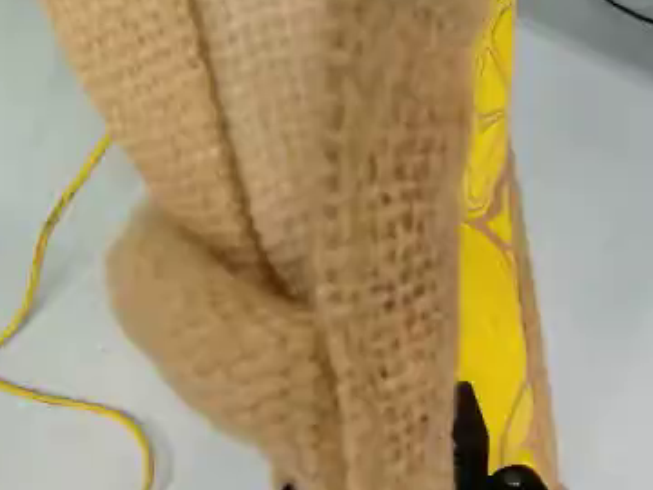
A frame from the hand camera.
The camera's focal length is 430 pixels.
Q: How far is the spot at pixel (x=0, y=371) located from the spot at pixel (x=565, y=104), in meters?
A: 0.926 m
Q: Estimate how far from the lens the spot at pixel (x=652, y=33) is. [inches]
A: 23.3 in
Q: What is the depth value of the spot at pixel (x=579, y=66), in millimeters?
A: 608 mm
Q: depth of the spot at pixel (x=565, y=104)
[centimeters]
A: 60.8 cm
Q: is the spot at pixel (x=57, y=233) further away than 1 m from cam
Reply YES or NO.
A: NO
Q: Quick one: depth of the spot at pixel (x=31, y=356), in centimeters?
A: 72.1 cm
